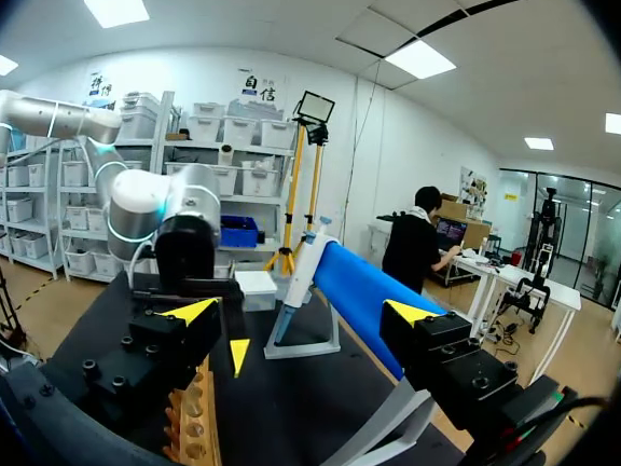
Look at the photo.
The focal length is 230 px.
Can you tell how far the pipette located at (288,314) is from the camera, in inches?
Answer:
13.5 inches
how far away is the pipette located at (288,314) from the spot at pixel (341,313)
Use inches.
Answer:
4.7 inches
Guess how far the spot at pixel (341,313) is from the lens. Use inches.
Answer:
10.0 inches
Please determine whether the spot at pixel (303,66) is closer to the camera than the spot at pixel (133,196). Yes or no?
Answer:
no
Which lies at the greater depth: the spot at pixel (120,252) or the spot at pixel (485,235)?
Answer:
the spot at pixel (485,235)
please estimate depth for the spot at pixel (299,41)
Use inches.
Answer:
68.3 inches
